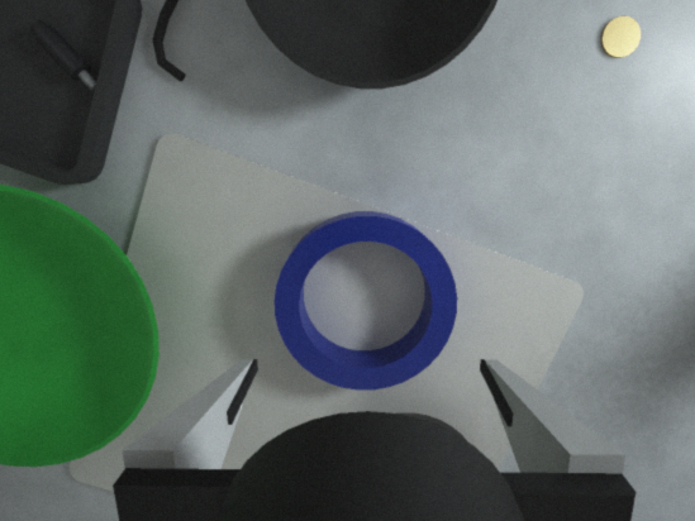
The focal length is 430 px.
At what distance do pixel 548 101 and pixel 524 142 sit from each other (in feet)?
0.085

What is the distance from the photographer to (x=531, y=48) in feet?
0.780

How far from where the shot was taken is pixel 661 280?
0.269 metres

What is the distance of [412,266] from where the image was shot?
0.864 feet

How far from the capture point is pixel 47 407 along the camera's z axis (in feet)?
0.886

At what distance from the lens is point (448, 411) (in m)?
0.286

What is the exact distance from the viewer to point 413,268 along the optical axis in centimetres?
26.4

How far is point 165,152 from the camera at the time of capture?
0.248 m

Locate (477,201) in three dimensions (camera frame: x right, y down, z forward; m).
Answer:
(0.079, -0.036, 0.257)

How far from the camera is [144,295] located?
0.229 metres

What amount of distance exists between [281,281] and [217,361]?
8.0 centimetres

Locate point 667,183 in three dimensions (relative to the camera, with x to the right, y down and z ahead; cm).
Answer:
(19.4, -4.6, 25.5)

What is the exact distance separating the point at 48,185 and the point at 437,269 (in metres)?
0.234
